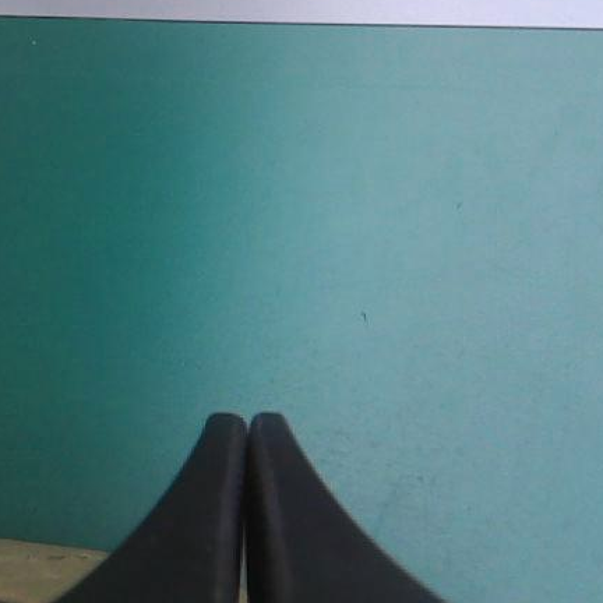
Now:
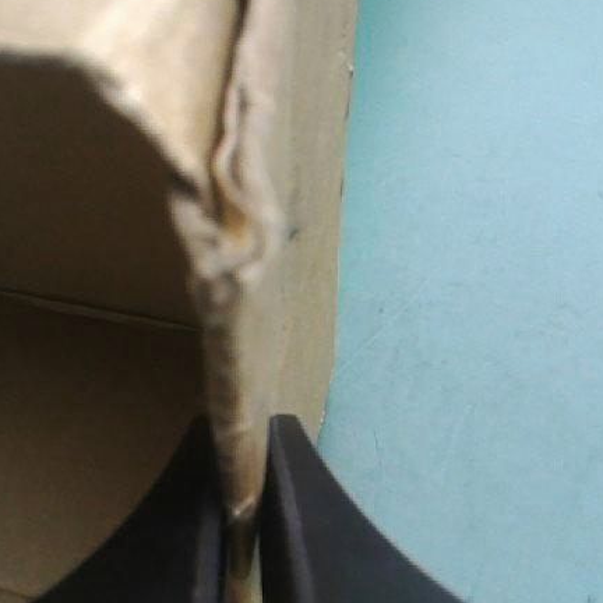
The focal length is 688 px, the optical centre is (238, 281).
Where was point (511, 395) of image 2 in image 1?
hidden
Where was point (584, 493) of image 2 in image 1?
hidden
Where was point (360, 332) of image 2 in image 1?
hidden
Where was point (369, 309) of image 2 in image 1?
hidden
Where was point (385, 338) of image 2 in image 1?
hidden
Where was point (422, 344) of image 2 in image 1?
hidden
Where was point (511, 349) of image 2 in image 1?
hidden
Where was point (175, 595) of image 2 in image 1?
on the gripper
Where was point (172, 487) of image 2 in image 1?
on the gripper
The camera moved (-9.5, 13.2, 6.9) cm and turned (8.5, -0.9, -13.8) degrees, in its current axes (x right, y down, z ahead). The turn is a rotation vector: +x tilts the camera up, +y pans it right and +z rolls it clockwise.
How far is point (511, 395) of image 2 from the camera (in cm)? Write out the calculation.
In image 1: hidden, so can't triangulate
Depth ≈ 25.2 cm
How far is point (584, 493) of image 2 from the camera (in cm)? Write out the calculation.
In image 1: hidden, so can't triangulate
Depth ≈ 23.1 cm
